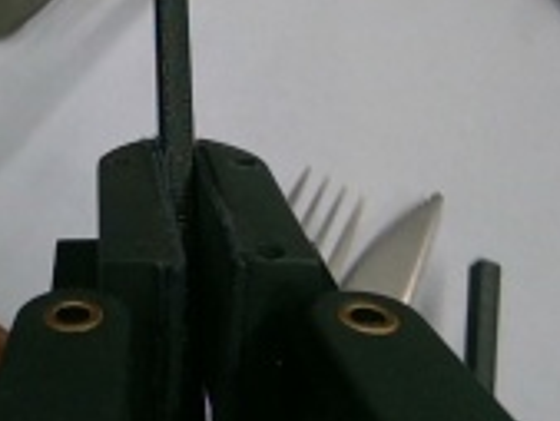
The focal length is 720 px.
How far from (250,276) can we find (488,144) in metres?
0.20

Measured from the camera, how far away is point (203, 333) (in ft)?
0.28

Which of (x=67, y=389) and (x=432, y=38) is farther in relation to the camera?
(x=432, y=38)

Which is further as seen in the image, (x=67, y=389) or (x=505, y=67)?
(x=505, y=67)

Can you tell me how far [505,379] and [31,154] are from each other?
5.63 inches

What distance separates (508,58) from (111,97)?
14.9cm

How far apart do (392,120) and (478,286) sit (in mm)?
69

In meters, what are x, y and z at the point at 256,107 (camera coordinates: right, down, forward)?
(-0.008, -0.034, 0.238)

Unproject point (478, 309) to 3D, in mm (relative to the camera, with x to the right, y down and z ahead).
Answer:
(49, 25, 202)

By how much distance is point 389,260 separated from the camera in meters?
0.22

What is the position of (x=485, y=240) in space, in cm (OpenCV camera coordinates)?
(5.8, 0.8, 23.3)

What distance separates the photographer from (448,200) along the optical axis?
0.24 metres

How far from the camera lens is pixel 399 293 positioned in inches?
8.30

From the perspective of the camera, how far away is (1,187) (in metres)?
0.20

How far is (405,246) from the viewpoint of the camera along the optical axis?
22.1 cm

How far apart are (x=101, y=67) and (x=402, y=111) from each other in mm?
102

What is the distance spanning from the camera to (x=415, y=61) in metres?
0.27

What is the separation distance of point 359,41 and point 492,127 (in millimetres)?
53

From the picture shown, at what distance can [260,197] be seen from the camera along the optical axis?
3.36 inches

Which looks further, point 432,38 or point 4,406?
point 432,38

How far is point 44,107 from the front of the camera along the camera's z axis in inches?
8.47
